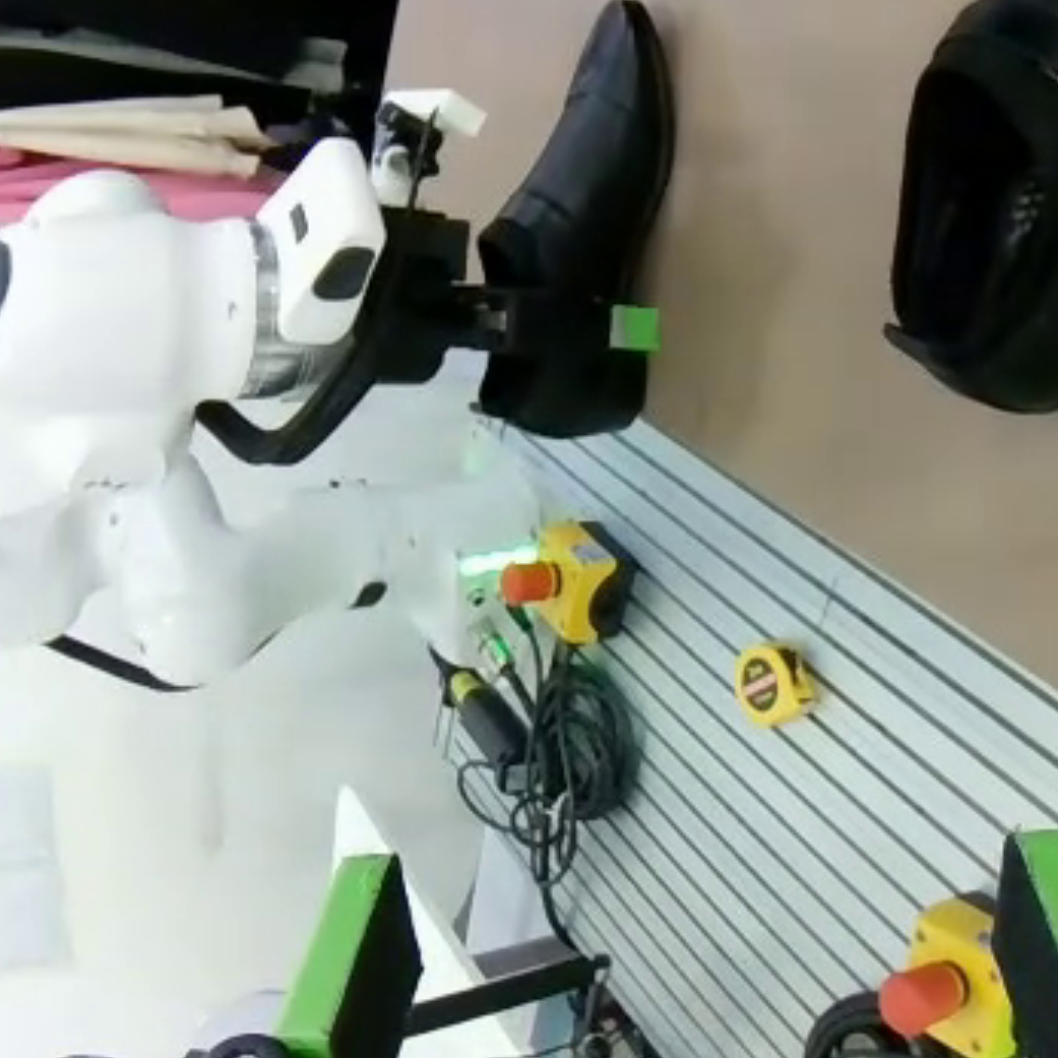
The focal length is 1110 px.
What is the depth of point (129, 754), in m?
1.900
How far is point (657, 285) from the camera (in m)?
0.661
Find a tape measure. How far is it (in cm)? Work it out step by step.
Position in the image: (769, 678)
Opposite edges: (757, 648), (788, 721)
Span in pixels = √((788 - 757)² + (721 - 648)²) = 79 px
Actual span ≈ 5.8 cm
Depth = focal length × actual span / span in pixels = 1110 × 5.8 / 79 = 81.5 cm
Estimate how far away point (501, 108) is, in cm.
80.4
